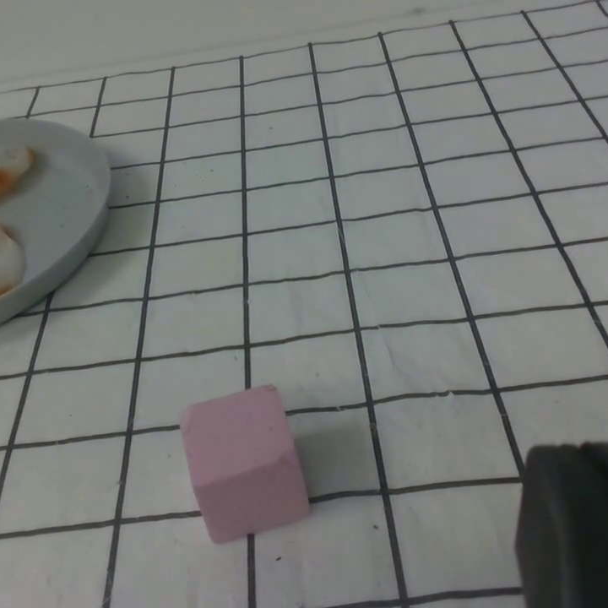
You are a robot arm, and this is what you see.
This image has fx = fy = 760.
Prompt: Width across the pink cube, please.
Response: ~1.4 inches.

